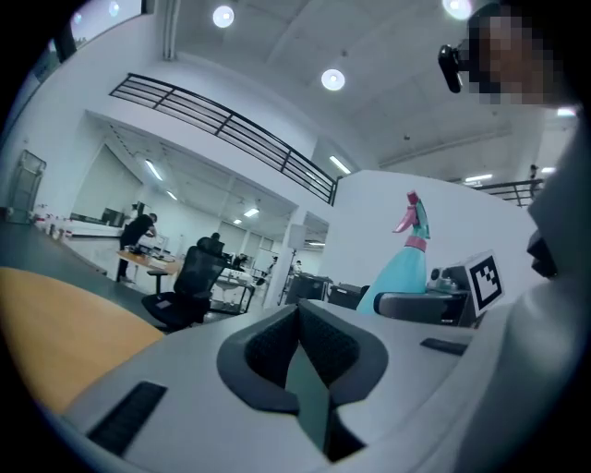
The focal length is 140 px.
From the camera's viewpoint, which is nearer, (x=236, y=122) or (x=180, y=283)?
(x=180, y=283)

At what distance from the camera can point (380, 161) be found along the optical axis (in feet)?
15.426

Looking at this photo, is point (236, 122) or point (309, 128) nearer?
point (236, 122)

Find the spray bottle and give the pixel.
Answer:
(407,260)

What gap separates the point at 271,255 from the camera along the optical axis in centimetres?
528.2

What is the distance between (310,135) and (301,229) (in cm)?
294.0

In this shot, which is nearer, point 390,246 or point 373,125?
point 390,246

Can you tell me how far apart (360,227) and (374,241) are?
41.9 cm

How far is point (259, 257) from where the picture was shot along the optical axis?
5114mm

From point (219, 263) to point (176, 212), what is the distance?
5654mm

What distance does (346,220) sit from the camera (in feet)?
9.361

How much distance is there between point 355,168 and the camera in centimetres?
428.8

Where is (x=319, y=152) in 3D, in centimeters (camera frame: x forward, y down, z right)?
(459.1, -289.7, 81.3)

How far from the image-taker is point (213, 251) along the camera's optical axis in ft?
4.422

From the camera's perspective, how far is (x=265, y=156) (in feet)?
8.285

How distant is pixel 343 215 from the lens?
2970 millimetres

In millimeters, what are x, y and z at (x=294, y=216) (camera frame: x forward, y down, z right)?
(2723, -327, -46)

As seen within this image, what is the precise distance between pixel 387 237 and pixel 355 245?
0.605 m
